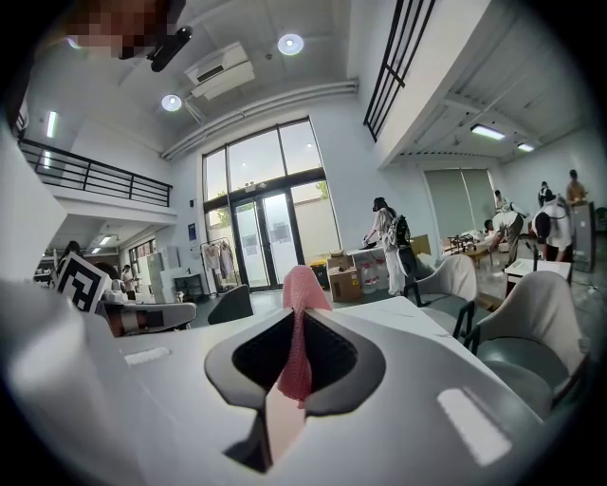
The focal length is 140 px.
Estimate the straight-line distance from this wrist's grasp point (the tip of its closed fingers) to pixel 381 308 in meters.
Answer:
0.509

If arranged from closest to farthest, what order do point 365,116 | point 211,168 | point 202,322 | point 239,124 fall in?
point 202,322
point 365,116
point 239,124
point 211,168

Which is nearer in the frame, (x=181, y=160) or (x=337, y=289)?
(x=337, y=289)

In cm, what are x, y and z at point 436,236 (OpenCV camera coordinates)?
(288.4, -6.6, 243.2)

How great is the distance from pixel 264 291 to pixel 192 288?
199.5cm

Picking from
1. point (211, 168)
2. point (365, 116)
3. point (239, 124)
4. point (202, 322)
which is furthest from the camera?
point (211, 168)

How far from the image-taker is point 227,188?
134.04 inches

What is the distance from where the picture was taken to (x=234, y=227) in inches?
132.67

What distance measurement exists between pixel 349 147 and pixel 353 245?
6.914 ft

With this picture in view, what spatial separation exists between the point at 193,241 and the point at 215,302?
1.679 meters

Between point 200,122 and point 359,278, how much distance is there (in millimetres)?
5378

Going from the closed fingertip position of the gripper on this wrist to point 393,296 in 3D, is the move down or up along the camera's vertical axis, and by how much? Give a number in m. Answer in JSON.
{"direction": "down", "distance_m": 0.765}

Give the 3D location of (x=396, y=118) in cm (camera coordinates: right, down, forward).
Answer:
(139.0, -178.5, 150.9)

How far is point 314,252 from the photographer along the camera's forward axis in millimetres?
3118

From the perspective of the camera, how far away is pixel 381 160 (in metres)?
2.375

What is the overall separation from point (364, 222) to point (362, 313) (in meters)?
2.546

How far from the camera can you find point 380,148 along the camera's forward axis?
7.367ft

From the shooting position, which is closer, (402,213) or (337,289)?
(337,289)

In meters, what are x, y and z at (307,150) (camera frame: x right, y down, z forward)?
(0.137, -2.130, 3.121)

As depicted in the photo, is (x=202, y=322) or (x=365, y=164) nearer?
(x=202, y=322)

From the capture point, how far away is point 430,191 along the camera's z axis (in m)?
2.466

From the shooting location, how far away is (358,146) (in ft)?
8.866

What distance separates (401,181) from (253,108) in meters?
3.837

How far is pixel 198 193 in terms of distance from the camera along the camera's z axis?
10.924ft

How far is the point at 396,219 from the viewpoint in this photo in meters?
1.687

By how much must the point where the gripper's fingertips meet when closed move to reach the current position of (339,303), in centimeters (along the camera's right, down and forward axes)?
(57.1, 91.2, 195.4)

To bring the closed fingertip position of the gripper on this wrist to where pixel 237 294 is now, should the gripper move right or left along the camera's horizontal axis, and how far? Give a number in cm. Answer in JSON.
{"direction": "left", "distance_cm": 49.0}
